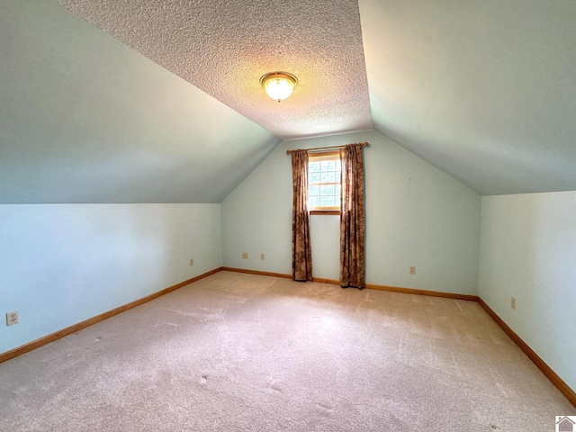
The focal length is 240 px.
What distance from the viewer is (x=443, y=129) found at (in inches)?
74.2

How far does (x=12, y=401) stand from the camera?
155cm

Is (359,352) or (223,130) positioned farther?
(223,130)

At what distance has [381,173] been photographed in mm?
3484

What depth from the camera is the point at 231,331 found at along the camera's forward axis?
2420mm

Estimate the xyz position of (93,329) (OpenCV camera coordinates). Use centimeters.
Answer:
(-199, 116, 246)

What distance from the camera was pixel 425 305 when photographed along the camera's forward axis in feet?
9.80

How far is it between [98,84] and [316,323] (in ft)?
8.97

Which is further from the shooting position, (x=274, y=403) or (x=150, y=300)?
(x=150, y=300)

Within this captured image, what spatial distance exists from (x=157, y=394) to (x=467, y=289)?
3.58 m

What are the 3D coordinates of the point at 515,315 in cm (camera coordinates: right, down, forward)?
(207, 91, 220)

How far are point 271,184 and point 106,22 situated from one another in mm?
2962

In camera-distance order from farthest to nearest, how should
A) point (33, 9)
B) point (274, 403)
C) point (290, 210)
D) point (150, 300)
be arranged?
point (290, 210) > point (150, 300) > point (274, 403) > point (33, 9)

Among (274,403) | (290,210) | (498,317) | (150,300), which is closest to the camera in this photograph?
(274,403)

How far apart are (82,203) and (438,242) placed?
4.27 m

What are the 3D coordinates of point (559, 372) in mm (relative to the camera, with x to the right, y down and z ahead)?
(1825, 1050, 1620)

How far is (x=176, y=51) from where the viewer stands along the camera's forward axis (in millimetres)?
1575

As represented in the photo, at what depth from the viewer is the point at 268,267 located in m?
4.28

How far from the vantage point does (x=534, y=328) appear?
1916 mm

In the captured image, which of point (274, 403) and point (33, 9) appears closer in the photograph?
point (33, 9)

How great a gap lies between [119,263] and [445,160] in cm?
391

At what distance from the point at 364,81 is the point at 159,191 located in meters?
2.66

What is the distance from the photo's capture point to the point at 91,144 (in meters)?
1.92
